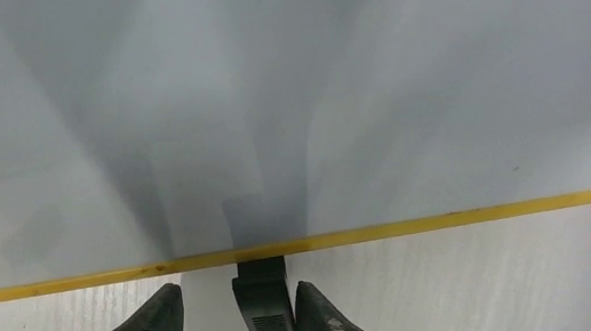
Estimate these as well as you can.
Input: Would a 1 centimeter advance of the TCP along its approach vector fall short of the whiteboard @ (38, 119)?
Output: yep
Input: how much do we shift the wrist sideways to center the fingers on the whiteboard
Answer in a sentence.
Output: The horizontal offset in the image from the tool tip to the whiteboard is 5.4 centimeters left.
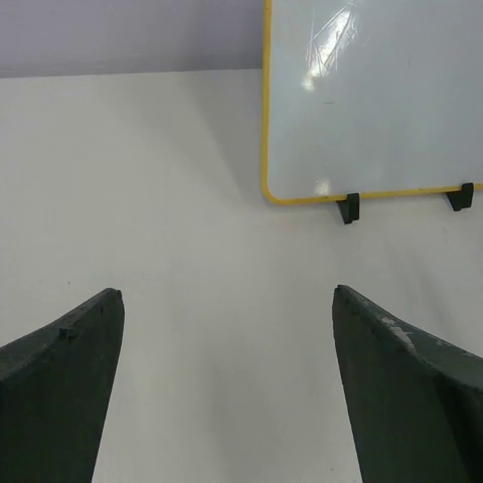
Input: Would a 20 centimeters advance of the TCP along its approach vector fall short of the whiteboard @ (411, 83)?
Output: yep
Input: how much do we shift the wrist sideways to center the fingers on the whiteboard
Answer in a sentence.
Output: The horizontal offset in the image from the tool tip to the whiteboard is 19.3 centimeters right.
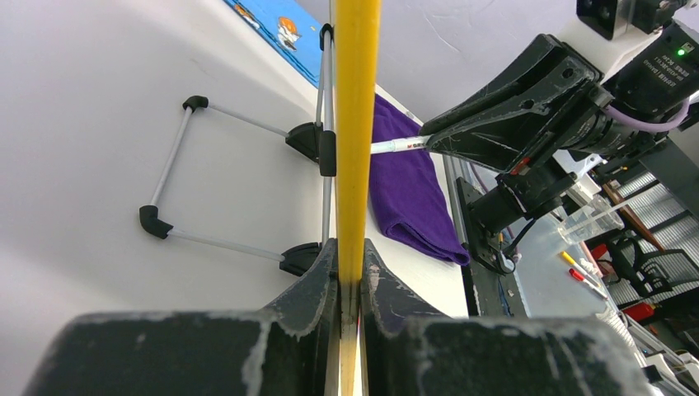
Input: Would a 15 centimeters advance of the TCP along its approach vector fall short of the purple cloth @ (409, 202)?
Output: yep
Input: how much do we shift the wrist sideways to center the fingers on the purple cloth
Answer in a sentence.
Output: The horizontal offset in the image from the tool tip to the purple cloth is 7.1 centimeters right.
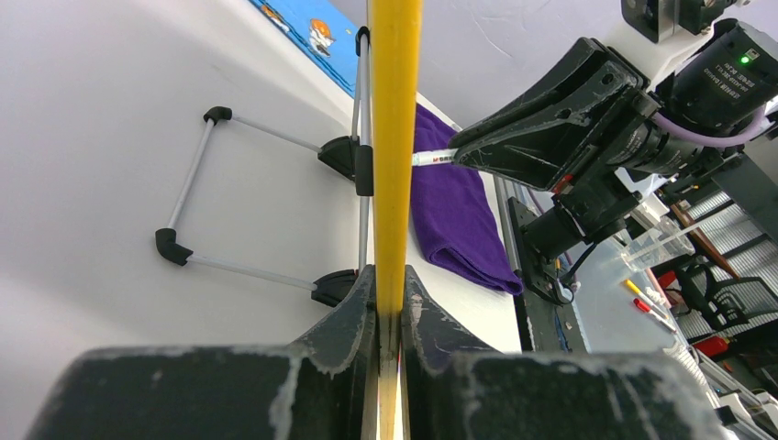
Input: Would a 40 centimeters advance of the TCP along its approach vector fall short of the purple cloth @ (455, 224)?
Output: nope
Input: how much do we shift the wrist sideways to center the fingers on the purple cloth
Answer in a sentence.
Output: The horizontal offset in the image from the tool tip to the purple cloth is 7.1 centimeters right.
